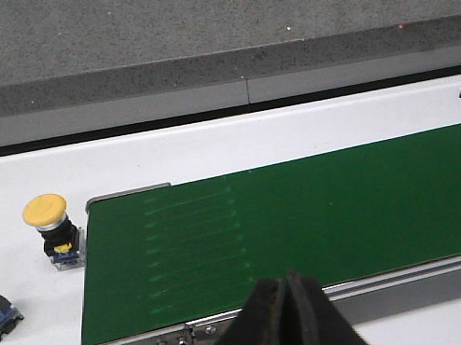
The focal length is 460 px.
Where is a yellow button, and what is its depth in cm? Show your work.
Pixel: (46, 209)
Endpoints: (23, 210), (64, 210)
Size in pixels = 64 - 23 = 41 px
Actual size ~ 3.8 cm
Distance from the camera = focal length * actual size / size in pixels = 460 * 3.8 / 41 = 42.6 cm
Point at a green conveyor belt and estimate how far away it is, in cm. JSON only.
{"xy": [176, 254], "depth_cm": 38.6}
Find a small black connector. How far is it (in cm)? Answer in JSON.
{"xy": [0, 316], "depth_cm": 40.4}
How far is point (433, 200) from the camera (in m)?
0.41
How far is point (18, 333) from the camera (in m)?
0.42
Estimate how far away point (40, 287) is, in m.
0.45
